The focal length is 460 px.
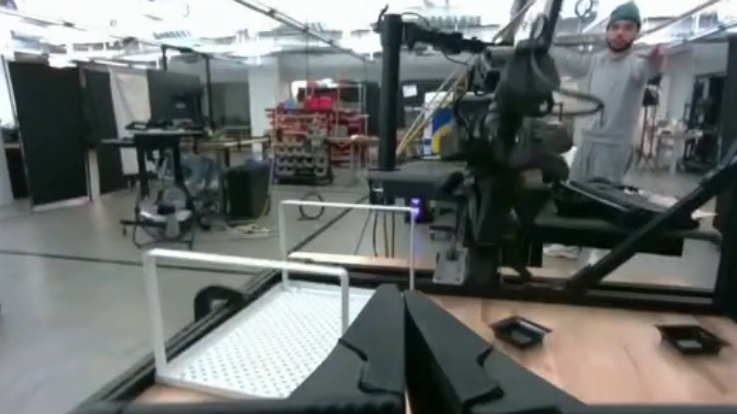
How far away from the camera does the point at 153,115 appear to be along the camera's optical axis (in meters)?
3.711

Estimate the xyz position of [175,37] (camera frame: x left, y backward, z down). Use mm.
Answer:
(1813, -4337, -1583)

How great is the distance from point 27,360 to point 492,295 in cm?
228.0

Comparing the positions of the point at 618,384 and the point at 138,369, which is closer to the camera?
the point at 618,384

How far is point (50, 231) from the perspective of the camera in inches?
147.04

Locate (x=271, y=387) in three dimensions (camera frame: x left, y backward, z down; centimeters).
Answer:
(8.9, -41.4, 16.7)

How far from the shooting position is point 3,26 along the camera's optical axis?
4.136 m

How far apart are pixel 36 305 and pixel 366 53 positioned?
328.1cm

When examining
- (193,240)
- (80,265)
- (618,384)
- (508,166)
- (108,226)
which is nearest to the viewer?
(618,384)

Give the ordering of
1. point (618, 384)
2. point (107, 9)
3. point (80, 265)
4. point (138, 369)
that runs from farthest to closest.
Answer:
point (107, 9) → point (80, 265) → point (138, 369) → point (618, 384)

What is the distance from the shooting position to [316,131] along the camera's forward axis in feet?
14.328

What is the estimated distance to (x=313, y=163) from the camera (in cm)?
445.3

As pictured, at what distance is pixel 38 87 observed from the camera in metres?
3.704

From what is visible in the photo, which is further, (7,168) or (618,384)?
(7,168)

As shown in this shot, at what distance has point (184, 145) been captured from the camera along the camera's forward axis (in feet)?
11.933

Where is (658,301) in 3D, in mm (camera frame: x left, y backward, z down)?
(-353, -552, 115)

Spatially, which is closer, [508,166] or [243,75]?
[508,166]

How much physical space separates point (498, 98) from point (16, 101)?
433.6 cm

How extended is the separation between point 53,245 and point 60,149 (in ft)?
3.094

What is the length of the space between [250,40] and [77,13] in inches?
59.82

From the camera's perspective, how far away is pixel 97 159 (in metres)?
4.199

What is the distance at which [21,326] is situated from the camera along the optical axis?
7.536 ft

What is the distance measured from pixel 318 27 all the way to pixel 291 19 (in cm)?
24.6
